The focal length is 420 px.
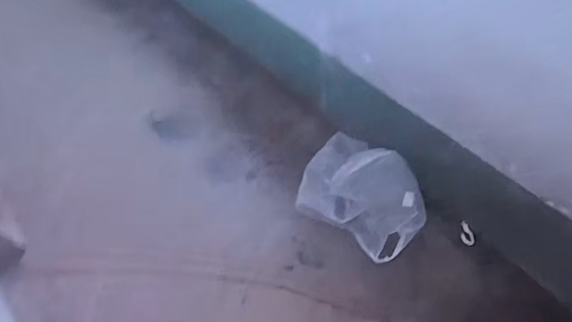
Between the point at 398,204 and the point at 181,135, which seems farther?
the point at 181,135

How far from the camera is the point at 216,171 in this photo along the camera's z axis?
62.44 inches

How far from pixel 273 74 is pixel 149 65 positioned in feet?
2.36

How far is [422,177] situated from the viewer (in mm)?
1368

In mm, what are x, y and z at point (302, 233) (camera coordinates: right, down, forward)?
(55, 245, 1405)

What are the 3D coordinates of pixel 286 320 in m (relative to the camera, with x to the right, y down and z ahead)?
(0.002, 0.471, 1.231)

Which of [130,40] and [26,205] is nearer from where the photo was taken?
[26,205]

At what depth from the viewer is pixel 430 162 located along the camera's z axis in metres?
1.33

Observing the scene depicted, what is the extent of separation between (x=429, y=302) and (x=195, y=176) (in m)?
0.92

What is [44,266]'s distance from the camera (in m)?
1.51

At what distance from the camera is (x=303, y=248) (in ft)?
4.50

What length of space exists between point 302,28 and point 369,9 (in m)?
0.30

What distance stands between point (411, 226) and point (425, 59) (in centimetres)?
52.4

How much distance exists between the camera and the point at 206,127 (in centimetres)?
176.7

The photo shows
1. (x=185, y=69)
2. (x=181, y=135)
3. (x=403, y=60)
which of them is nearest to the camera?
(x=403, y=60)

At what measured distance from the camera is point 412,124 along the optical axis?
4.371 feet

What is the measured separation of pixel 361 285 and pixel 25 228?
1.20m

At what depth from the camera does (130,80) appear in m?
2.10

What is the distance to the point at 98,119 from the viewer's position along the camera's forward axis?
188.6 cm

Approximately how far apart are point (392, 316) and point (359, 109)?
680 mm

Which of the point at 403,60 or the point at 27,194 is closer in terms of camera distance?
the point at 403,60

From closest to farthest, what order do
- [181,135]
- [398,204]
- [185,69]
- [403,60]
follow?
[403,60]
[398,204]
[181,135]
[185,69]

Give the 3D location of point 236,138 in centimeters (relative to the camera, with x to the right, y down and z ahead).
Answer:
(-19.9, -8.9, 168.4)
